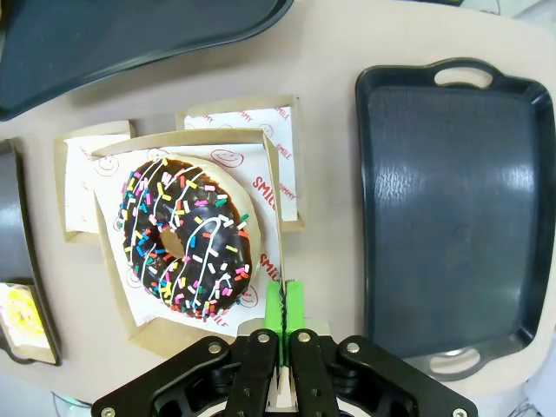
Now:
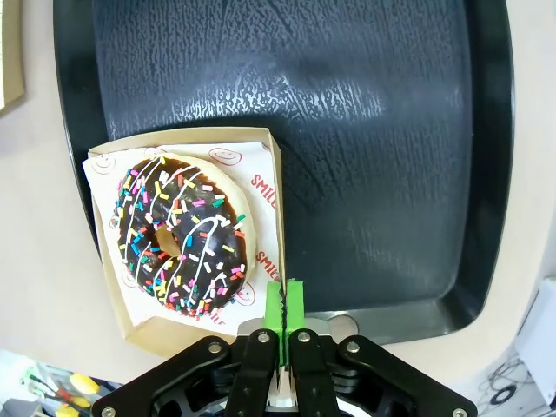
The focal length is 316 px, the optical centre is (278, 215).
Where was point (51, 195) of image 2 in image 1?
[308, 290]
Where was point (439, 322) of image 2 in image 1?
[515, 346]
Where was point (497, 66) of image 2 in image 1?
[548, 222]
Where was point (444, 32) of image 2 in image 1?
[528, 206]
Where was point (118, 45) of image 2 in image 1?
[391, 205]
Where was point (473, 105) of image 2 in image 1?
[535, 239]
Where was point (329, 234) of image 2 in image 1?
[474, 306]
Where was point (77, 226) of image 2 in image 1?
[326, 311]
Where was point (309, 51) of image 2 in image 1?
[480, 221]
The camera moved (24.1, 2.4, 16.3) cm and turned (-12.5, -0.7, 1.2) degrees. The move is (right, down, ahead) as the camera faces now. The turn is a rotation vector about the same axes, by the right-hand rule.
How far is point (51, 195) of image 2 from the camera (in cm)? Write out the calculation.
In image 1: (308, 290)
Lens distortion: too large to triangulate
Estimated depth ≈ 22.6 cm
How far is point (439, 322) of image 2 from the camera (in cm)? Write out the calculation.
In image 1: (515, 346)
Lens distortion: too large to triangulate
Estimated depth ≈ 22.3 cm
